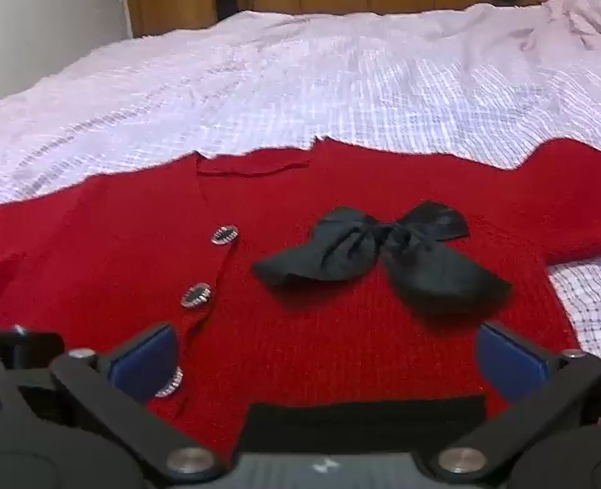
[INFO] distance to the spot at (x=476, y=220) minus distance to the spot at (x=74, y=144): -27.0 centimetres
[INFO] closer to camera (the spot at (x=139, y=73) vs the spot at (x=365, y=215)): the spot at (x=365, y=215)
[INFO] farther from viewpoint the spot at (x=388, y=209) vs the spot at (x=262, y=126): the spot at (x=262, y=126)
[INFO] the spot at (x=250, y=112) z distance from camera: 58.0 centimetres
